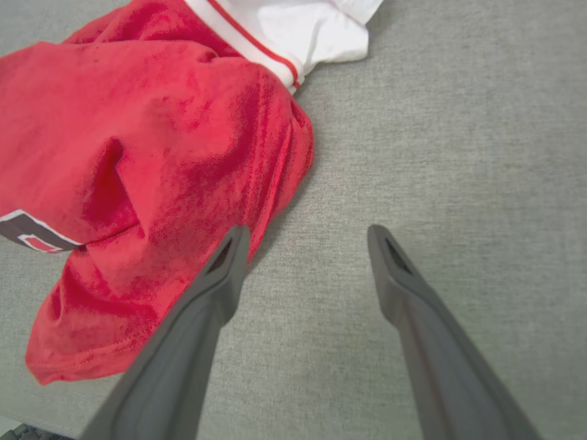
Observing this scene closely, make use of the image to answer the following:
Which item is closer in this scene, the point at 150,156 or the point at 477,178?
the point at 150,156

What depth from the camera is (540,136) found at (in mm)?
136

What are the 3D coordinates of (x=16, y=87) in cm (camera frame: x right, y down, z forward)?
(-16.1, -7.7, 17.0)

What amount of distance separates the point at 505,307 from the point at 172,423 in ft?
0.463

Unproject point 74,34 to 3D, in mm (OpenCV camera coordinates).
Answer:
(-142, -120, 189)

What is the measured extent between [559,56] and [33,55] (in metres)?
0.298

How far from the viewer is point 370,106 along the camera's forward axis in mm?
158

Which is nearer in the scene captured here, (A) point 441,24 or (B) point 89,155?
(B) point 89,155

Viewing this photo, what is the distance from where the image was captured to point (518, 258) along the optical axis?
0.132 meters

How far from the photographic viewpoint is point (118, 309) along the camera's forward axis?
15.6 cm

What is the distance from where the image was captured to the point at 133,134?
0.389 ft

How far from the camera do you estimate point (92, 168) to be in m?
0.122

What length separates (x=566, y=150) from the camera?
132 millimetres

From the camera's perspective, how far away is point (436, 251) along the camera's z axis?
14.0 cm

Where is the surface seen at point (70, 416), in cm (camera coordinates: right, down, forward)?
(-13.5, 11.9, 17.8)

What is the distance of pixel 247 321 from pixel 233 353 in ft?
0.061

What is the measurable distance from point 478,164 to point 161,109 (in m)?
0.147

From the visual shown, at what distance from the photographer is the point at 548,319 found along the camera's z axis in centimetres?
12.6

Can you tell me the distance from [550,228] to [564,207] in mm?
12

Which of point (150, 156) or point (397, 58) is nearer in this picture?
point (150, 156)

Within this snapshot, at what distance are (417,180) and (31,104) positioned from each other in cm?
21.0
